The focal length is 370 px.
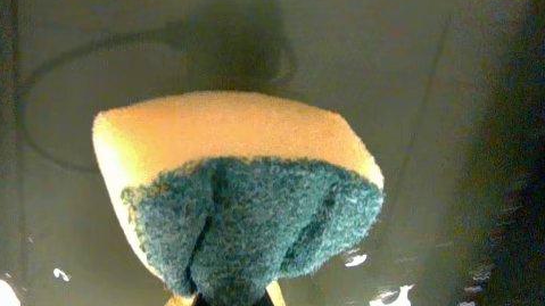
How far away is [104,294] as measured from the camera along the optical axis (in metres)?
0.12

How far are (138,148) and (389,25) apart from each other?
0.08 metres

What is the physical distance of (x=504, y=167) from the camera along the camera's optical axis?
0.406ft

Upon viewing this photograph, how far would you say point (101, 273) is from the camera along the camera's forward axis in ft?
0.40

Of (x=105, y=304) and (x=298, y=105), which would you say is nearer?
(x=298, y=105)

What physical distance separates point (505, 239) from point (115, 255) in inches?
5.15

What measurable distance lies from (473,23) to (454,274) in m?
0.08

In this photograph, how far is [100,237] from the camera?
0.386ft

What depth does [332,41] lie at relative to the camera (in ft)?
0.35

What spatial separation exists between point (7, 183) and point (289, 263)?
0.09 metres

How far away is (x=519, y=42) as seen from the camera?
113 millimetres

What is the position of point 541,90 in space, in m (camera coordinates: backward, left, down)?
(-0.117, -0.079, -0.018)

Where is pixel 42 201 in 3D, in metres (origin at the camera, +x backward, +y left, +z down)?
(-0.112, 0.074, 0.016)

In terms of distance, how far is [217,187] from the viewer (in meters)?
0.07

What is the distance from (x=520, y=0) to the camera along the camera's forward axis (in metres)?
0.11

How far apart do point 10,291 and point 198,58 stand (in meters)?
0.10

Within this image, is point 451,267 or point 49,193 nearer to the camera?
point 49,193

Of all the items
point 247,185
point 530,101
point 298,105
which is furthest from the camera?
point 530,101

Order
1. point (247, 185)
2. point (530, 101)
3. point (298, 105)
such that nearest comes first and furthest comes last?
1. point (247, 185)
2. point (298, 105)
3. point (530, 101)

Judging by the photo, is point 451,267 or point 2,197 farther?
point 451,267

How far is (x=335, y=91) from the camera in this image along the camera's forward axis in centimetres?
11.2

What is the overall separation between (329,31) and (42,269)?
0.12 meters

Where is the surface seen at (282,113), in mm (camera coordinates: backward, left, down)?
(-89, -2, -9)
